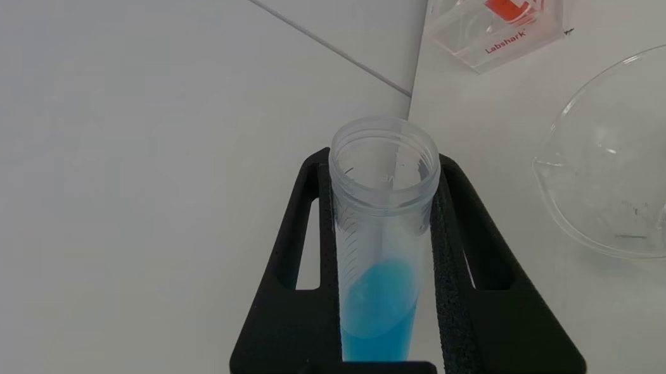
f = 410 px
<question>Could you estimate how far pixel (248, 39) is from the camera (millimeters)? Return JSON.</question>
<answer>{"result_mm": 374}</answer>
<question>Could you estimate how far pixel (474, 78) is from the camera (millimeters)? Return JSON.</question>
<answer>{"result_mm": 385}</answer>
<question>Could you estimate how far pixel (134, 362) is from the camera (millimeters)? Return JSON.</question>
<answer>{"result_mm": 286}</answer>
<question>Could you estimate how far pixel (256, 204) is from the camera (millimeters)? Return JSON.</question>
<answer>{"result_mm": 354}</answer>
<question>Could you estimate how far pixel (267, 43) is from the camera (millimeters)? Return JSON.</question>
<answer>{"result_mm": 384}</answer>
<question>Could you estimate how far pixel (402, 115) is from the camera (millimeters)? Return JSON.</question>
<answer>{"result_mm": 465}</answer>
